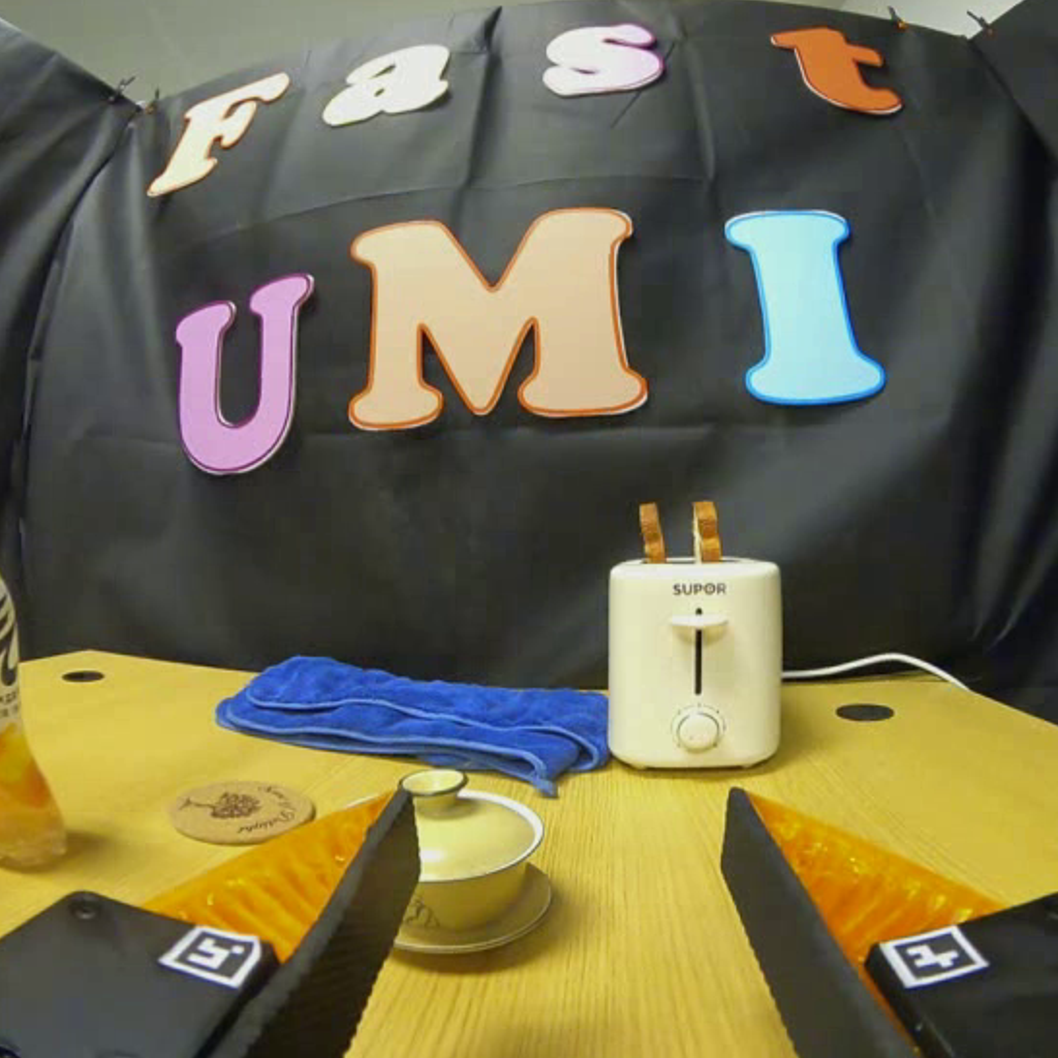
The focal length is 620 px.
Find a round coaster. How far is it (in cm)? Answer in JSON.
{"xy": [239, 810], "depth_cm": 31.5}
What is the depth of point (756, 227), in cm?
71.4
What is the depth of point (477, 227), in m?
0.761
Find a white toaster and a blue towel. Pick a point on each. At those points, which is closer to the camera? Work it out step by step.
White toaster: at (696, 621), depth: about 42.5 cm
Blue towel: at (316, 704), depth: about 49.9 cm
Compare the depths: 42.5 < 49.9
Answer: white toaster
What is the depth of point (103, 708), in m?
0.497
